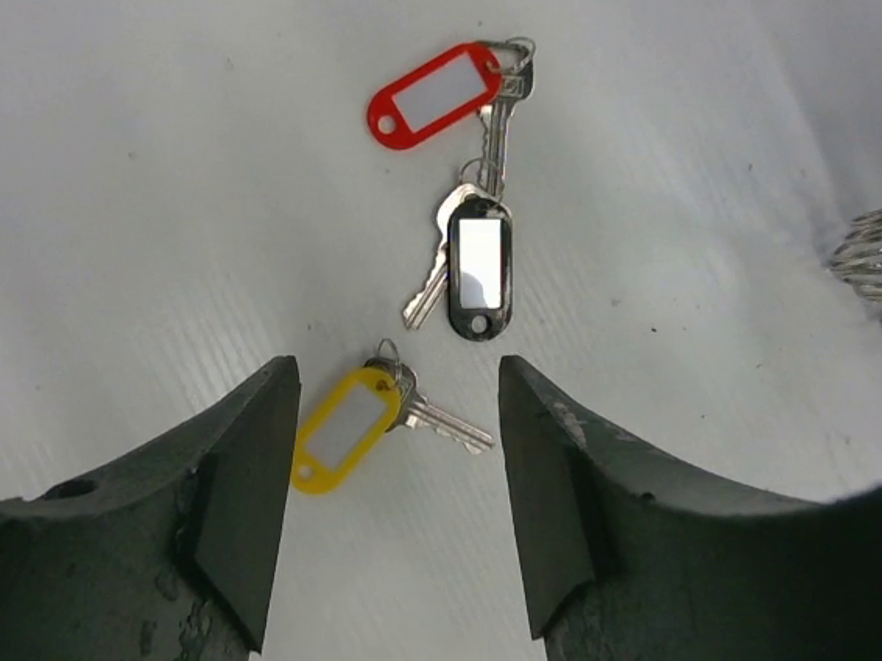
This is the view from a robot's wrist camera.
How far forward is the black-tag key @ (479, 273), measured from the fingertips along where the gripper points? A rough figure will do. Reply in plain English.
Looking down the gripper's axis, the fingertips are behind the black-tag key @ (479, 273) by 6 cm.

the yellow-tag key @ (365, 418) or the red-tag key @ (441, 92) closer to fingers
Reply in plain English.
Relative to the fingertips, the closer of the yellow-tag key @ (365, 418) and the red-tag key @ (441, 92) is the yellow-tag key.

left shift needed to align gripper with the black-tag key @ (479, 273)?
no

